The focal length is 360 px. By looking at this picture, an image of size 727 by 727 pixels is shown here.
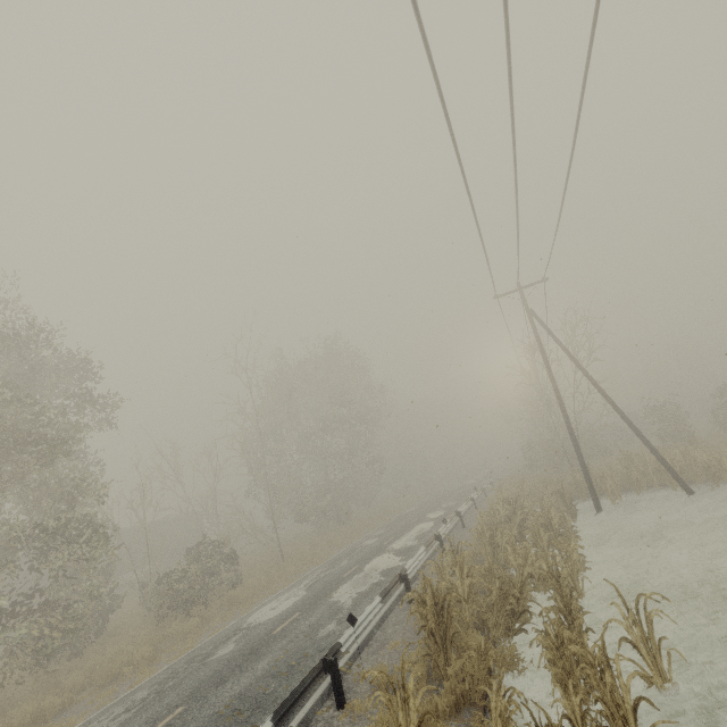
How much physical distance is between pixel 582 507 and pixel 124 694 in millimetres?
21069

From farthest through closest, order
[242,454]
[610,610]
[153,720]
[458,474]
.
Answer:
[458,474]
[242,454]
[610,610]
[153,720]

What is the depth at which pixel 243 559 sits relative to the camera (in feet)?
103

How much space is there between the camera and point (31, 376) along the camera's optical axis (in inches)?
574

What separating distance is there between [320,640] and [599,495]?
17.1m

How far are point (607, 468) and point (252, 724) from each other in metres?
20.8

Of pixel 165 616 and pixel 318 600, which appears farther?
pixel 165 616

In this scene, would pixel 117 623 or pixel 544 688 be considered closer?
pixel 544 688

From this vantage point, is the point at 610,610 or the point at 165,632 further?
the point at 165,632

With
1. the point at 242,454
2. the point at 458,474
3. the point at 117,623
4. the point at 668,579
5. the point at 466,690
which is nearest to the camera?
the point at 466,690

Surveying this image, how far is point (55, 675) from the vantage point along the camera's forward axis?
13.9m

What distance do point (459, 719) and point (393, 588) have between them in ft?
18.1

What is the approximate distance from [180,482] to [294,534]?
1337cm

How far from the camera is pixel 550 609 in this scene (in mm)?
7441

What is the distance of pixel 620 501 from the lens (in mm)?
18391

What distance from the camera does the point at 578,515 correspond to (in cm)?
1852

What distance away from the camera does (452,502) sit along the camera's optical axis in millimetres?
30375

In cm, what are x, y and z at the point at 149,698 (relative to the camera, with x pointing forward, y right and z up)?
(1009, -594, -928)

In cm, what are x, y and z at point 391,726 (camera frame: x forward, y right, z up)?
(673, 52, -672)

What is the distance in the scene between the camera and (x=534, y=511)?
14.8 m
